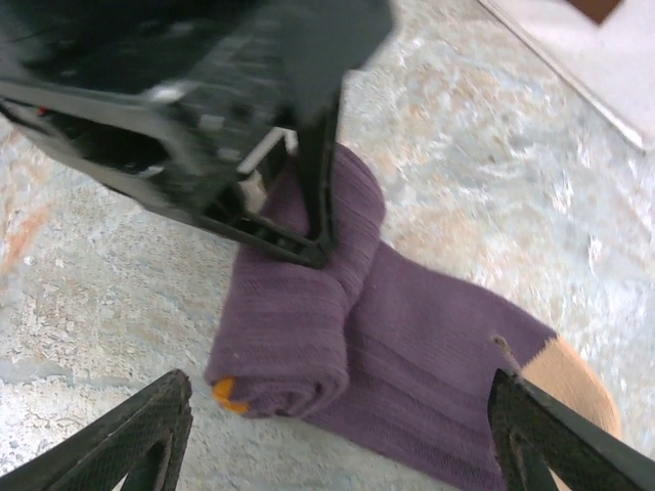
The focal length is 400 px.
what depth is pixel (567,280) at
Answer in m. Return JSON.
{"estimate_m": 0.216}
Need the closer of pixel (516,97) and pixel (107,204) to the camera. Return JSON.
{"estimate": "pixel (107,204)"}
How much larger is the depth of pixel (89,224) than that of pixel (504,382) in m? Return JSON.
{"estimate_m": 0.079}
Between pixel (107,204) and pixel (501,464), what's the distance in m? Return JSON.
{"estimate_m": 0.171}
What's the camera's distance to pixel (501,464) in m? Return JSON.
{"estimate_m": 0.087}
